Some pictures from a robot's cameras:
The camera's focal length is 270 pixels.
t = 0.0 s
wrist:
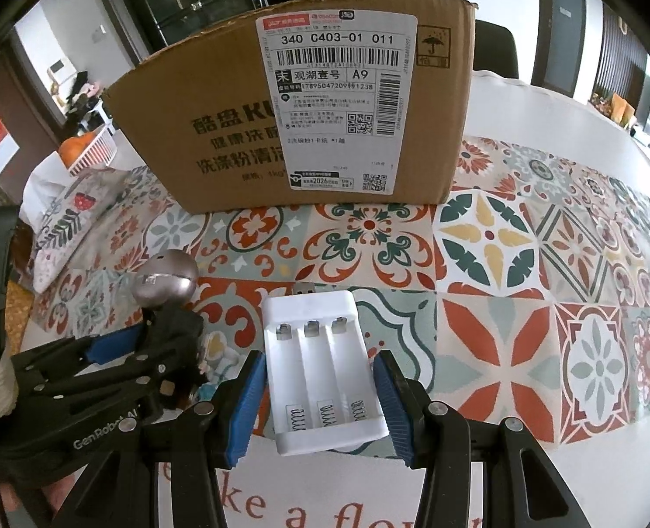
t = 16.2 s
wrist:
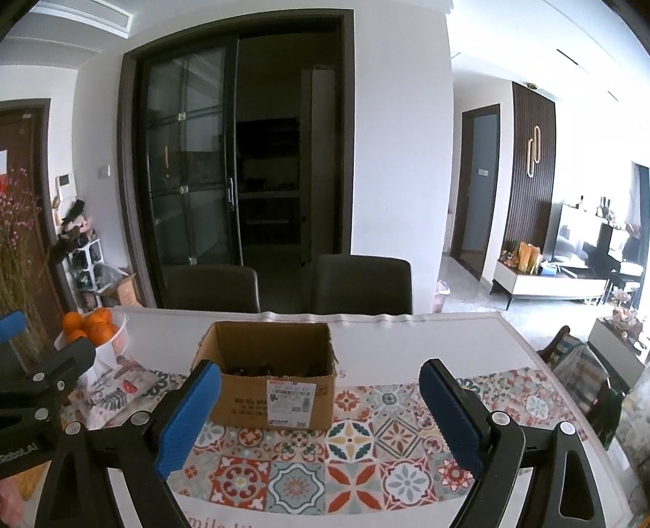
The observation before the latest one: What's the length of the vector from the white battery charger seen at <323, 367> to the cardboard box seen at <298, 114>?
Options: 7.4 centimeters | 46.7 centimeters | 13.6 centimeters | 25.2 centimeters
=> 13.6 centimeters
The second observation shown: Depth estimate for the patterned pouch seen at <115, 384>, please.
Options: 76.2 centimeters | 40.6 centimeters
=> 40.6 centimeters
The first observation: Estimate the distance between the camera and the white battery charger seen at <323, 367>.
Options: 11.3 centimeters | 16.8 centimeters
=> 11.3 centimeters
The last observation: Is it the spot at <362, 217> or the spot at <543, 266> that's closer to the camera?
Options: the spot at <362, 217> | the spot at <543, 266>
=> the spot at <362, 217>
